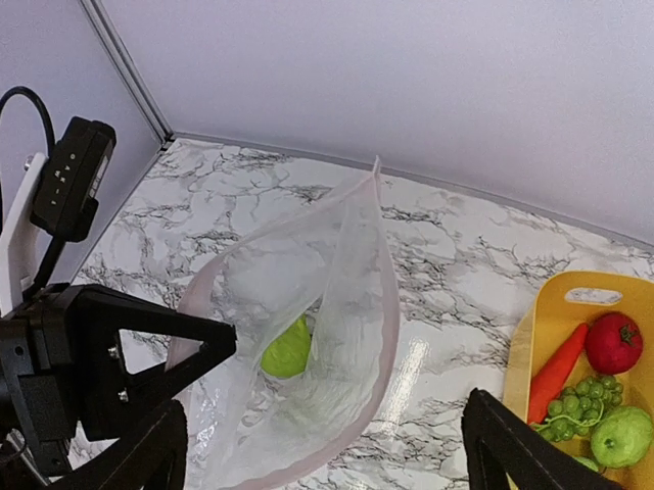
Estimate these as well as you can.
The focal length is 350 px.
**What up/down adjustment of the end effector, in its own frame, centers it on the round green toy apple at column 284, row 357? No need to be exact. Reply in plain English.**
For the arm to point straight at the round green toy apple at column 284, row 357, its up/down shift in the gripper's own frame is 7 in down.

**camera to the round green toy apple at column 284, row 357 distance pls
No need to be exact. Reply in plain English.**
From the lens, the round green toy apple at column 284, row 357 is about 15 in away.

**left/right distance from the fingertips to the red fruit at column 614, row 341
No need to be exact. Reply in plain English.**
The lateral move that lines the hand up with the red fruit at column 614, row 341 is 13 in to the right.

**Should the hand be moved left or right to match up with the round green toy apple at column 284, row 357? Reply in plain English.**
With the gripper as reference, the round green toy apple at column 284, row 357 sits to the left.

